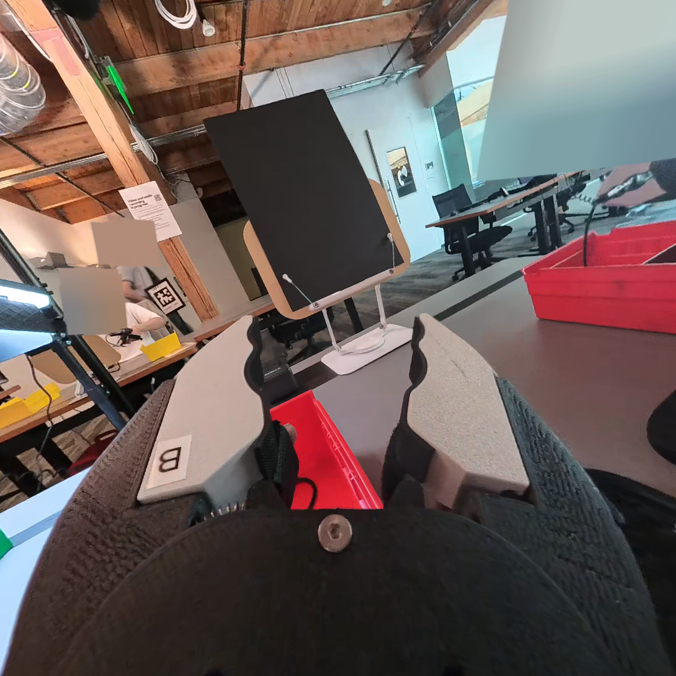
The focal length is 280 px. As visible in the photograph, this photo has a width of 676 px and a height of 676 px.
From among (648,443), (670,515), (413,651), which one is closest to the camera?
(413,651)

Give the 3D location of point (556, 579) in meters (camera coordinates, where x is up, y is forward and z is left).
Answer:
(-0.040, 0.047, -0.036)

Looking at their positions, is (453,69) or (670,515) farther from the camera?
(453,69)

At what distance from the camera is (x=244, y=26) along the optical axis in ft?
8.59

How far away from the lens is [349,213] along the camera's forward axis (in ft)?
2.09

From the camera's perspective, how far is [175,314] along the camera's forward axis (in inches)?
111.72

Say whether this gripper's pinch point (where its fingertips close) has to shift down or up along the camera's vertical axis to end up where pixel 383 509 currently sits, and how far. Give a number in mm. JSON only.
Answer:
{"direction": "down", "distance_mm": 42}

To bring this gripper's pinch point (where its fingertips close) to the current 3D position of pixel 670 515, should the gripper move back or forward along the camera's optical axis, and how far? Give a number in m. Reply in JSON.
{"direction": "forward", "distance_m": 0.054}

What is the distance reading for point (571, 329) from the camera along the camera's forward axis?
18.54 inches

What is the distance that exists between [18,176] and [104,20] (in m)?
2.07

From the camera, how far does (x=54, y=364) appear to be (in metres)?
1.54

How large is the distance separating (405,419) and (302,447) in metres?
0.34

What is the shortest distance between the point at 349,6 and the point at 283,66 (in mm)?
1060

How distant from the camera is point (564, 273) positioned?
45.0 centimetres

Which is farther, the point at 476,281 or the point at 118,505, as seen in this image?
the point at 476,281

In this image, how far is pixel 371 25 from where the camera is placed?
3.92 metres

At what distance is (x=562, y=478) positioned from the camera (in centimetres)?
6.1

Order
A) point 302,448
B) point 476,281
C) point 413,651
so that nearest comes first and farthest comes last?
1. point 413,651
2. point 302,448
3. point 476,281

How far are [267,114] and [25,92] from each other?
2.76m

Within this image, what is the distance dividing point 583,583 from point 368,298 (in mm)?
4266

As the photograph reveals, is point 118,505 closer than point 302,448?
Yes

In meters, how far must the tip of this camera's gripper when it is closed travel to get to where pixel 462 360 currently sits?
0.07

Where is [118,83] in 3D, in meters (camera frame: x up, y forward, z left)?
(2.312, 2.582, 1.995)

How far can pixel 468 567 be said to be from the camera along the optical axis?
0.148 feet

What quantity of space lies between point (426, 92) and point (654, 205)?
397.7 cm

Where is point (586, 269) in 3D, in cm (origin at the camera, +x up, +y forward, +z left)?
(10.2, 42.1, -36.8)

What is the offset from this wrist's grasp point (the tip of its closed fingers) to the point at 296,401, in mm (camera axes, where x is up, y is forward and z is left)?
(-93, 227, 53)
